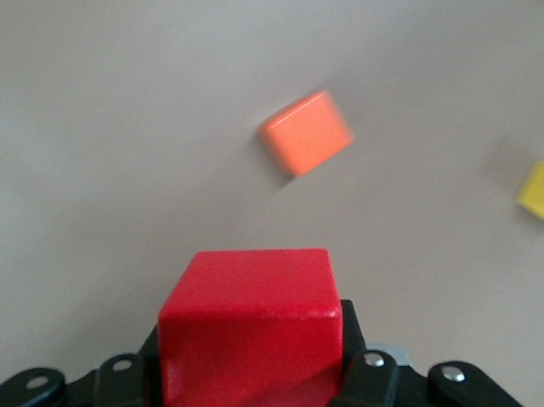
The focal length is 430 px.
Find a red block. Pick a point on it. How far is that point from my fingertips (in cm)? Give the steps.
Where the fingertips would meet: at (261, 322), depth ≈ 16.4 cm
Red block: at (251, 318), depth ≈ 11.2 cm
Forward = object depth − fingertip depth = 11.2 − 16.4 = -5.2 cm
Right of the fingertips ≈ 0.1 cm
Down from the fingertips ≈ -2.1 cm
Distance = √(forward² + right² + down²) = √((-5.2)² + 0.1² + (-2.1)²) = 5.6 cm
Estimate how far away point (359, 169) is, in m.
0.406
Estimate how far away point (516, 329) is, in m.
0.468
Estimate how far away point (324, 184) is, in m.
0.398
